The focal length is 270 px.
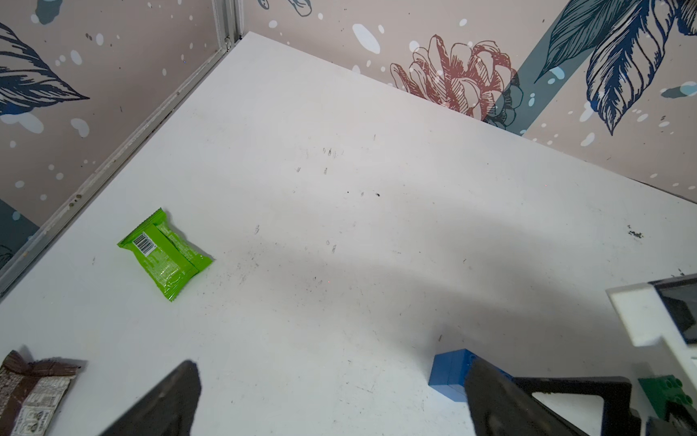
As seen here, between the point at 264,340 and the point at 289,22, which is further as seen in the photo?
the point at 289,22

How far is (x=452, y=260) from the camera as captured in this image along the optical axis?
382 mm

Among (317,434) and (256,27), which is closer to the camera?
(317,434)

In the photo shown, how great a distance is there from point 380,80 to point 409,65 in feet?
0.200

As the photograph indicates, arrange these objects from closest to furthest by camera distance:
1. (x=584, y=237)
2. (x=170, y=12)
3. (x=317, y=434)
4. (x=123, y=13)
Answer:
1. (x=317, y=434)
2. (x=123, y=13)
3. (x=170, y=12)
4. (x=584, y=237)

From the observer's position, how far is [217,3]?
494 millimetres

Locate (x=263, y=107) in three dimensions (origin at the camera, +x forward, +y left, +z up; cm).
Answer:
(43.6, 13.9, 16.8)

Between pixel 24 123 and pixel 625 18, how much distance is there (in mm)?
796

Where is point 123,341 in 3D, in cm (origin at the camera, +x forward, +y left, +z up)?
(24.5, 21.4, -11.0)

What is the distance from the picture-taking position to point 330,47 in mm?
545

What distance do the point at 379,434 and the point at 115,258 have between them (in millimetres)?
319

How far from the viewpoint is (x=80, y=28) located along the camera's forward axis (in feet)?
0.951

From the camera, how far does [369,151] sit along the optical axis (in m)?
0.445

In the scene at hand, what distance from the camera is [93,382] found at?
0.226m

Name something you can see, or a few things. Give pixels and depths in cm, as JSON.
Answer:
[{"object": "brown wrapper", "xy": [16, 409], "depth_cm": 19.4}]

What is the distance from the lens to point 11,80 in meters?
0.245

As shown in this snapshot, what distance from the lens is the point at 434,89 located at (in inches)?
22.29

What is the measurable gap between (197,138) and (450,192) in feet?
1.272
